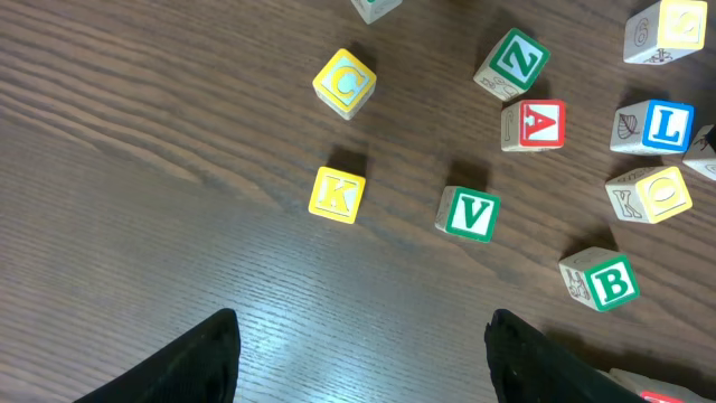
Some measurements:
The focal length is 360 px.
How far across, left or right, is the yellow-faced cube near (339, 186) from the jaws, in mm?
13 mm left, approximately.
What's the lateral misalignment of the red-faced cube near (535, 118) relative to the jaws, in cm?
Roughly 11.0 cm right for the red-faced cube near (535, 118).
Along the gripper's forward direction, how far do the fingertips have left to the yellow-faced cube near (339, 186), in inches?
I'd say 5.4 in.
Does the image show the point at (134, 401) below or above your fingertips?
The point at (134, 401) appears below the fingertips in the image.
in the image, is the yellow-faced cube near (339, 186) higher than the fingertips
Yes.
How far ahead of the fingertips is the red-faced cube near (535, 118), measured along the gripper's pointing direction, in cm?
Roughly 15.6 cm ahead of the tips.
